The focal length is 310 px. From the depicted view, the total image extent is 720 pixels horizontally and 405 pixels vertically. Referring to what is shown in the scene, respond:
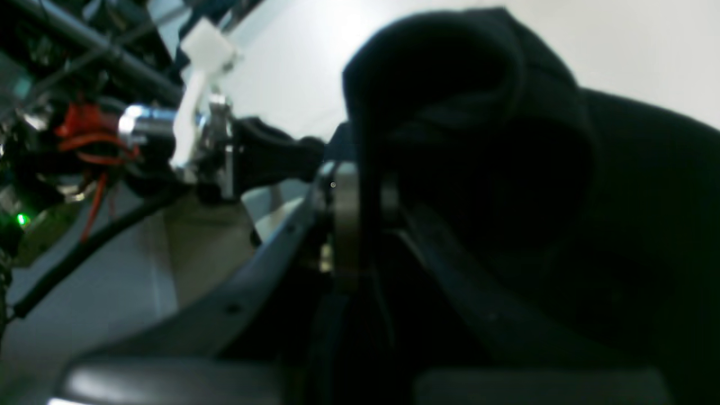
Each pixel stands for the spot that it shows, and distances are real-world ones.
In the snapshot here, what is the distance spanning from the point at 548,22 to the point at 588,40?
34 mm

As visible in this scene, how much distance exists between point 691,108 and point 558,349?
0.623ft

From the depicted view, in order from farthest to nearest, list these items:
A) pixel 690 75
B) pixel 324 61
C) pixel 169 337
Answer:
1. pixel 324 61
2. pixel 690 75
3. pixel 169 337

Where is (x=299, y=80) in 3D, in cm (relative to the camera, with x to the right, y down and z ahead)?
(-7.3, -14.5, 36.7)

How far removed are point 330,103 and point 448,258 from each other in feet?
0.897

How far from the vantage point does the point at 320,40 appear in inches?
14.78

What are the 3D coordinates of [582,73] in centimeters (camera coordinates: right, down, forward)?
(13.9, -8.1, 19.2)

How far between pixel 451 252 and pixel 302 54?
0.377 metres

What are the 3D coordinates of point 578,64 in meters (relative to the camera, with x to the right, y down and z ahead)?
(0.139, -0.089, 0.195)

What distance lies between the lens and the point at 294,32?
1.377 feet

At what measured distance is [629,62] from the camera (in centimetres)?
17.9

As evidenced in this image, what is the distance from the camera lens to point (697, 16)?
168mm

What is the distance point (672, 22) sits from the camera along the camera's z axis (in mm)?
174

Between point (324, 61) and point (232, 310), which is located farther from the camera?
point (324, 61)

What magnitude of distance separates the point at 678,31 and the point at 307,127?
11.09 inches

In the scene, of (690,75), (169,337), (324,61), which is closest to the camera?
(169,337)

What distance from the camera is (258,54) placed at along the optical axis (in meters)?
0.454

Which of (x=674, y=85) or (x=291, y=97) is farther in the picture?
(x=291, y=97)

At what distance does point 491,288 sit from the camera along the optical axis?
64mm

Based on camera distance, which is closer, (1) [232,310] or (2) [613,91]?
(1) [232,310]

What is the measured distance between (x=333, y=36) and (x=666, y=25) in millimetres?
296

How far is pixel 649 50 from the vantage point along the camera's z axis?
0.577 feet

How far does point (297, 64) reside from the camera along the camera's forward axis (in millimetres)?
383
